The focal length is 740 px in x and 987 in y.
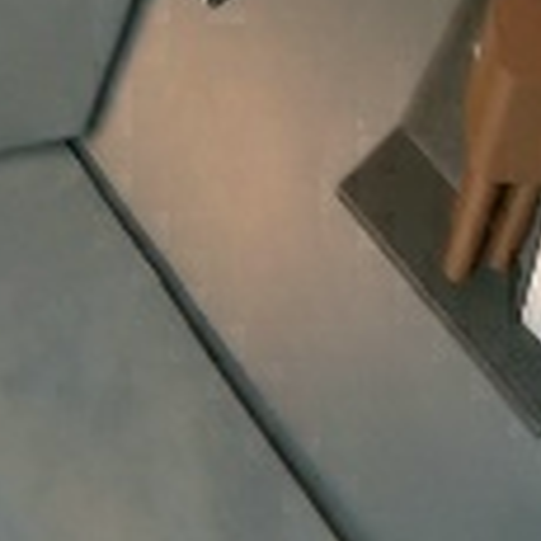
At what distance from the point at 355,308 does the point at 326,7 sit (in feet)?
0.38

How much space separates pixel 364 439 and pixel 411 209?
0.337 feet

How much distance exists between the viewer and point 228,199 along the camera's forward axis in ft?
1.36

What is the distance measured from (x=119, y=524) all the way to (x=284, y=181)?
161mm

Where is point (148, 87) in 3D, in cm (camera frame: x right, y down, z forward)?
(-7.1, -8.2, 44.3)

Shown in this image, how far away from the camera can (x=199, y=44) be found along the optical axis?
1.368 ft

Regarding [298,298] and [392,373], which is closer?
[392,373]

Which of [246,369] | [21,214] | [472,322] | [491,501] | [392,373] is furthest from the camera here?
[21,214]

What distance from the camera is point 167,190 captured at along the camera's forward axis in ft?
1.45

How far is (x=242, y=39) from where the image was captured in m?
0.40

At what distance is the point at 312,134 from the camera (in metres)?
0.38

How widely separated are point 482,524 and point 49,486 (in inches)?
8.92

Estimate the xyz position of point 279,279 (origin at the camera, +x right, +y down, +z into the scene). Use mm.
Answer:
(6, 4, 400)

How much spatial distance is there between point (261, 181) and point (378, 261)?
7.7cm

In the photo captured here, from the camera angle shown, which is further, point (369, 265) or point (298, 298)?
point (298, 298)

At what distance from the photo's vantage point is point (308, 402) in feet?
1.30

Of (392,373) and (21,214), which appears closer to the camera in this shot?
(392,373)

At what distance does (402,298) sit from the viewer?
357mm

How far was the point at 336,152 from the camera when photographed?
37.1cm

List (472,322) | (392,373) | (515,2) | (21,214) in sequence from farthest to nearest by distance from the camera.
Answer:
(21,214) → (392,373) → (472,322) → (515,2)

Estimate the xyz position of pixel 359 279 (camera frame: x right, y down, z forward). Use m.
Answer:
(0.046, 0.003, 0.370)

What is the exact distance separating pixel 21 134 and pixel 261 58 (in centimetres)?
17.0

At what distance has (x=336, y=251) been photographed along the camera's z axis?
37.7 cm
